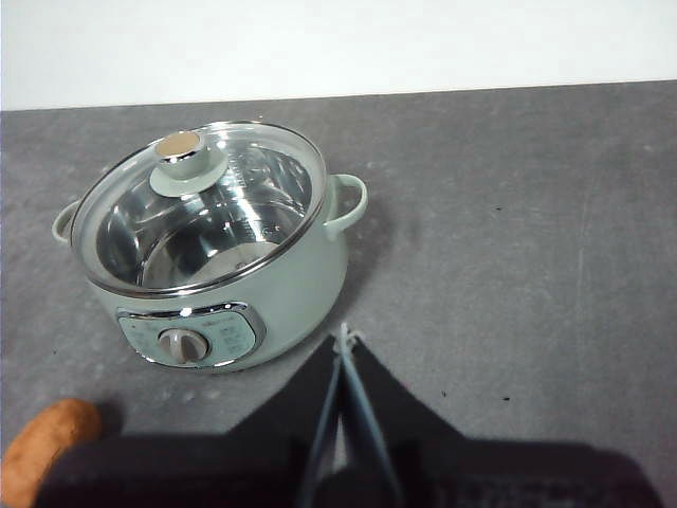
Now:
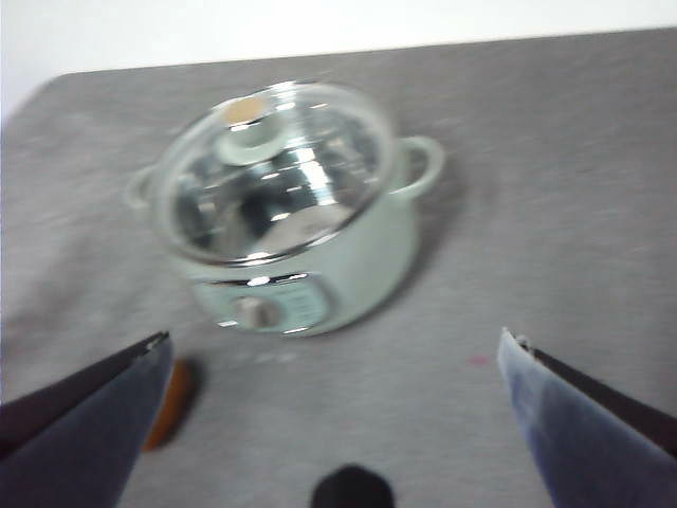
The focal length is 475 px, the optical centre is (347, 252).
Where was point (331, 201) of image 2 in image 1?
[265, 237]
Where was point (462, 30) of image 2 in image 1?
[388, 82]
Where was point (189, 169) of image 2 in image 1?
[119, 203]
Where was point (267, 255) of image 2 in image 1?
[193, 285]
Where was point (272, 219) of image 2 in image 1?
[207, 255]
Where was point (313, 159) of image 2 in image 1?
[248, 195]
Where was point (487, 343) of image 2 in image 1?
[412, 370]
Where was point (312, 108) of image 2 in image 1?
[247, 146]
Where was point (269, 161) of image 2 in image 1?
[202, 195]
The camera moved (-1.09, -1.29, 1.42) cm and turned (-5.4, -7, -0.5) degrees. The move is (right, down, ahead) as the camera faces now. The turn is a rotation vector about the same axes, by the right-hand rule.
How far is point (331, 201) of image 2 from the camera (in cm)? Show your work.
Match in image 1: (265, 237)
Lens distortion: small
Corrected for the turn = (265, 237) rotated by (5.4, 7, 0.5) degrees = (324, 192)
Disparity in y = 192 - 201 = -9 px, too small to triangulate
Estimated depth: about 53.5 cm
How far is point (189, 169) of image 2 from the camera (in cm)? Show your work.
Match in image 1: (119, 203)
Lens distortion: small
Corrected for the turn = (119, 203) rotated by (5.4, 7, 0.5) degrees = (185, 159)
Disparity in y = 159 - 169 = -10 px
Pixels from centre = 159 - 252 = -93 px
Depth = (focal length * move down - pixels from centre * move ahead) / disparity = (475 * (-1.29) - (-93) * 1.42) / (-10) = (-612.75 - (-132.06)) / (-10) = -480.69 / (-10) = 48.1 cm
